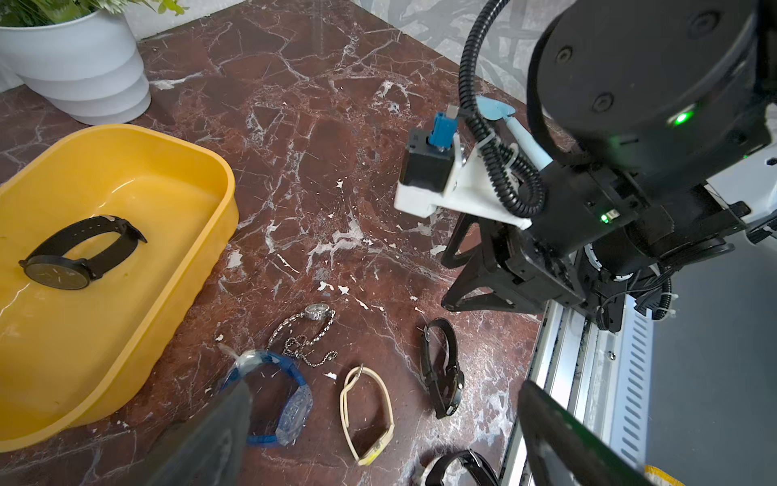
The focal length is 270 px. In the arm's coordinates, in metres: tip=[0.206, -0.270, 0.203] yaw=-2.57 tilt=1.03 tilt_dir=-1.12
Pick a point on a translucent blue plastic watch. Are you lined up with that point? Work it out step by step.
Translucent blue plastic watch: at (294, 408)
Going straight down, the gripper lands at: (348, 410)
Offset right in the picture ≈ -0.046 m
Offset up in the picture ≈ 0.000 m
Picture right, in the arm's axes = (cos(yaw), sin(yaw)) = (cos(-2.57), sin(-2.57)) = (-0.841, -0.541)
Picture up, in the arm's axes = (-sin(yaw), cos(yaw)) = (0.541, -0.841)
Move = offset right × picture right + offset up × picture up = -0.046 × (-0.841, -0.541) + 0.000 × (0.541, -0.841) = (0.039, 0.025) m
Target = tip + move = (0.206, -0.270) + (0.039, 0.025) = (0.245, -0.245) m
Length of the move = √(0.039² + 0.025²) = 0.046 m
Lined up (within 0.02 m)? 0.046 ≥ 0.02, so no
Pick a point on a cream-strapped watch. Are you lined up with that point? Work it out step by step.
Cream-strapped watch: at (370, 414)
Going straight down, the gripper lands at: (348, 410)
Offset right in the picture ≈ 0.022 m
Offset up in the picture ≈ -0.003 m
Picture right, in the arm's axes = (cos(yaw), sin(yaw)) = (cos(-2.57), sin(-2.57)) = (-0.841, -0.541)
Picture up, in the arm's axes = (-sin(yaw), cos(yaw)) = (0.541, -0.841)
Move = offset right × picture right + offset up × picture up = 0.022 × (-0.841, -0.541) + (-0.003) × (0.541, -0.841) = (-0.020, -0.009) m
Target = tip + move = (0.206, -0.270) + (-0.020, -0.009) = (0.186, -0.279) m
Length of the move = √((-0.020)² + (-0.009)²) = 0.022 m
Lined up (within 0.02 m)? 0.022 ≥ 0.02, so no
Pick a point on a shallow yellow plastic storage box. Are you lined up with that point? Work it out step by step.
Shallow yellow plastic storage box: at (197, 270)
Going straight down, the gripper lands at: (348, 410)
Offset right in the picture ≈ -0.148 m
Offset up in the picture ≈ 0.103 m
Picture right, in the arm's axes = (cos(yaw), sin(yaw)) = (cos(-2.57), sin(-2.57)) = (-0.841, -0.541)
Picture up, in the arm's axes = (-sin(yaw), cos(yaw)) = (0.541, -0.841)
Move = offset right × picture right + offset up × picture up = -0.148 × (-0.841, -0.541) + 0.103 × (0.541, -0.841) = (0.180, -0.007) m
Target = tip + move = (0.206, -0.270) + (0.180, -0.007) = (0.386, -0.277) m
Length of the move = √(0.180² + (-0.007)²) = 0.180 m
Lined up (within 0.02 m)? 0.180 ≥ 0.02, so no
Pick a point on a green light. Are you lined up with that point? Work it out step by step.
Green light: at (680, 119)
Going straight down, the gripper lands at: (348, 410)
Offset right in the picture ≈ 0.083 m
Offset up in the picture ≈ 0.070 m
Picture right, in the arm's axes = (cos(yaw), sin(yaw)) = (cos(-2.57), sin(-2.57)) = (-0.841, -0.541)
Picture up, in the arm's axes = (-sin(yaw), cos(yaw)) = (0.541, -0.841)
Move = offset right × picture right + offset up × picture up = 0.083 × (-0.841, -0.541) + 0.070 × (0.541, -0.841) = (-0.032, -0.104) m
Target = tip + move = (0.206, -0.270) + (-0.032, -0.104) = (0.174, -0.374) m
Length of the move = √((-0.032)² + (-0.104)²) = 0.109 m
Lined up (within 0.02 m)? 0.109 ≥ 0.02, so no
